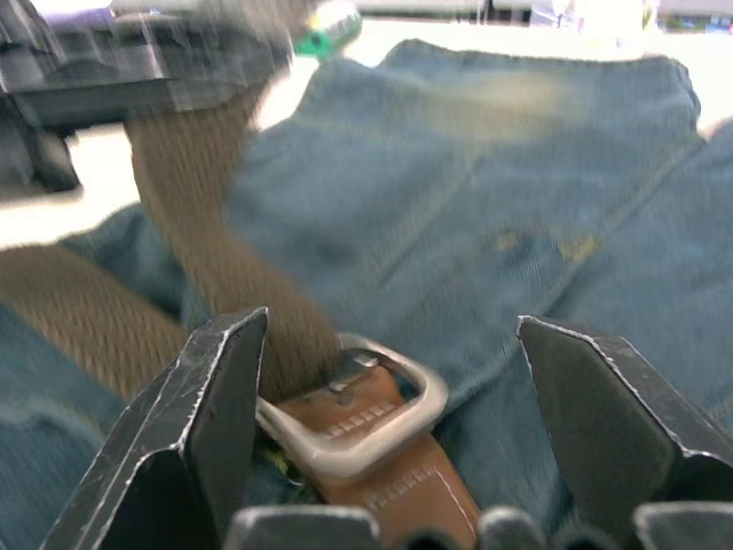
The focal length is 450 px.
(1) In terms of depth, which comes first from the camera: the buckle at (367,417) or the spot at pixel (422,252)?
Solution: That would be the buckle at (367,417).
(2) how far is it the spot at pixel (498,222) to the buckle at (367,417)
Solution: Roughly 13.2 cm.
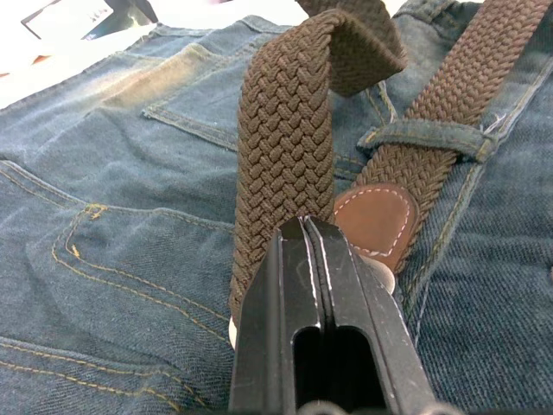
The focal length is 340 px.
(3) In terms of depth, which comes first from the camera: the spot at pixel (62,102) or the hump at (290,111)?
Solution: That would be the hump at (290,111).
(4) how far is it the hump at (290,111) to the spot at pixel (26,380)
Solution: Roughly 14.5 cm.
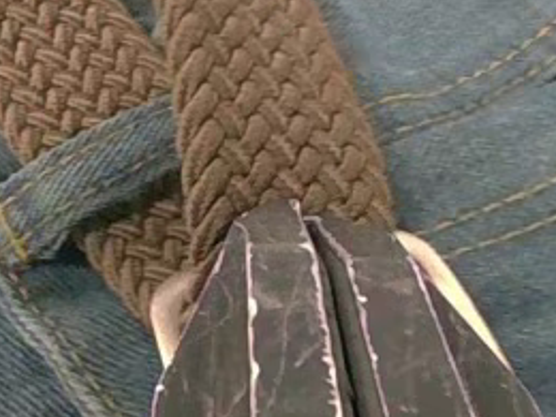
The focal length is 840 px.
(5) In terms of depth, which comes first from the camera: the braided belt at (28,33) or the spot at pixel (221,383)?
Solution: That would be the spot at pixel (221,383).
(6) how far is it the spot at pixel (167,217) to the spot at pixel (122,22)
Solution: Roughly 3.7 cm.
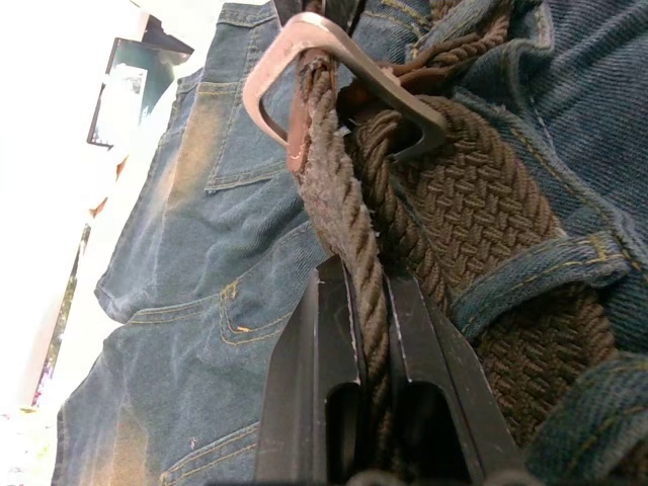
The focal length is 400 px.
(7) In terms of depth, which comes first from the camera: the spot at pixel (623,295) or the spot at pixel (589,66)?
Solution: That would be the spot at pixel (623,295).
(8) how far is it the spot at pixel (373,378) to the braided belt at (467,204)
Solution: Roughly 5.3 cm.
